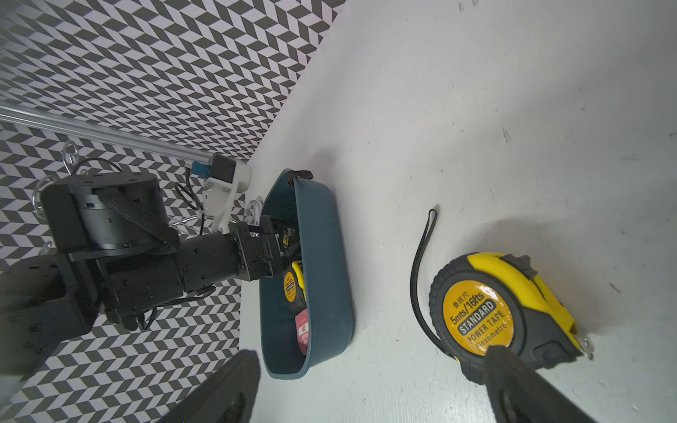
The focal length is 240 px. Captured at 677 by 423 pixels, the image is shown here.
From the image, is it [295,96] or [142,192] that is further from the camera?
[295,96]

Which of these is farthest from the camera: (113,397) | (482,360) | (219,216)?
(113,397)

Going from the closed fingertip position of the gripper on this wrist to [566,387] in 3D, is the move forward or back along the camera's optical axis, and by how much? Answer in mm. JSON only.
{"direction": "forward", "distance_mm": 37}

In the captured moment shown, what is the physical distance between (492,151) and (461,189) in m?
0.03

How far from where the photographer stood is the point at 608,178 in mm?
126

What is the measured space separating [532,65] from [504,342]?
0.17 meters

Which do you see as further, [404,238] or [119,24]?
[119,24]

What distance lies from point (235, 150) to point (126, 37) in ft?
1.13

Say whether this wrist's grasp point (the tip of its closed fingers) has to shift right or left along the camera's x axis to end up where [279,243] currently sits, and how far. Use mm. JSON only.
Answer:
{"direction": "left", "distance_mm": 92}

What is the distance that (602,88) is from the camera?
0.429 ft

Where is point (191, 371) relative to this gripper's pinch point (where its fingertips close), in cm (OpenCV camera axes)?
(-4.9, -0.8, -2.4)

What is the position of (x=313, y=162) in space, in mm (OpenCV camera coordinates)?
(-61, -88, 396)

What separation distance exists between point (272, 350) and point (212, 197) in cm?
22.1

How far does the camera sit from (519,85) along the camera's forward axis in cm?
16.4

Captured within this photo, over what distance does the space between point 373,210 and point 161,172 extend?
723 millimetres

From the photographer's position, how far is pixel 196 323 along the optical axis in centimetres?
66.3

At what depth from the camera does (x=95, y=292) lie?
0.21m

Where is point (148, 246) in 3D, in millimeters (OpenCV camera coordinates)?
(-191, 24, 223)

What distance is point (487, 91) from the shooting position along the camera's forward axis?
7.13 inches

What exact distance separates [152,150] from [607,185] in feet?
2.97

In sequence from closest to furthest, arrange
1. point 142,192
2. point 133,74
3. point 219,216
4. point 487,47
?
point 487,47, point 142,192, point 219,216, point 133,74

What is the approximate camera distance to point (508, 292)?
0.426 feet

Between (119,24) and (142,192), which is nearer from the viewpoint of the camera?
(142,192)

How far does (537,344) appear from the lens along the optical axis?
0.12m

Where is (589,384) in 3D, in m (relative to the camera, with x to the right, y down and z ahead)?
(0.128, 0.083, 0.126)

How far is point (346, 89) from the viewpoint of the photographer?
33.7cm

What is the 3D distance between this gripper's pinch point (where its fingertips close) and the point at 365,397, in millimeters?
207
